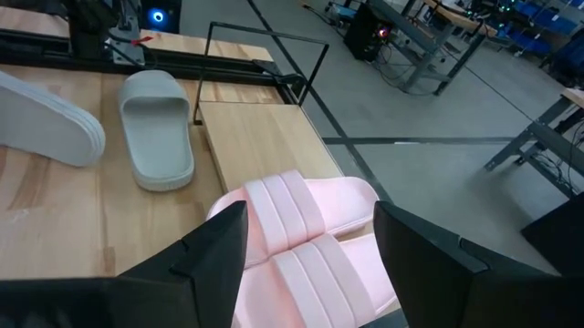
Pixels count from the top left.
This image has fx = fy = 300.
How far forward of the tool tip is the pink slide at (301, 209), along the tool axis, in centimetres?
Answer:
The pink slide at (301, 209) is 19.8cm ahead.
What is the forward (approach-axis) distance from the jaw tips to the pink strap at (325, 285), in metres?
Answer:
About 0.125m.
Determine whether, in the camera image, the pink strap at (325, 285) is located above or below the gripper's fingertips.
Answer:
The pink strap at (325, 285) appears below the gripper's fingertips in the camera image.
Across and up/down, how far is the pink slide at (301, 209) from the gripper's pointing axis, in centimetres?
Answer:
It's 0.1cm right and 11.1cm down.
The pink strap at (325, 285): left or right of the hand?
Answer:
It's right for the pink strap at (325, 285).
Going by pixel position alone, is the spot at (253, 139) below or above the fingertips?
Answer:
In the photo, the spot at (253, 139) is above the fingertips.
